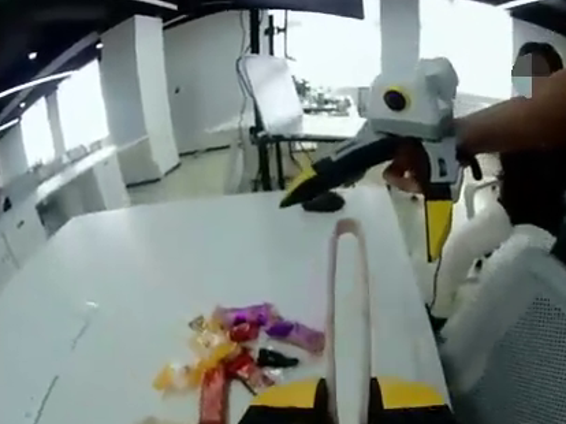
hey which is further back, the spot at <103, 183> or the spot at <186, 34>
Tell me briefly.
The spot at <186, 34> is more distant.

hey which is further back, the white table near <171, 264> or the spot at <136, 387>
Tell me briefly.
The white table near <171, 264> is more distant.

hey which is further back, the spot at <408, 163> or the spot at <499, 54>
Tell me briefly.
The spot at <499, 54> is more distant.

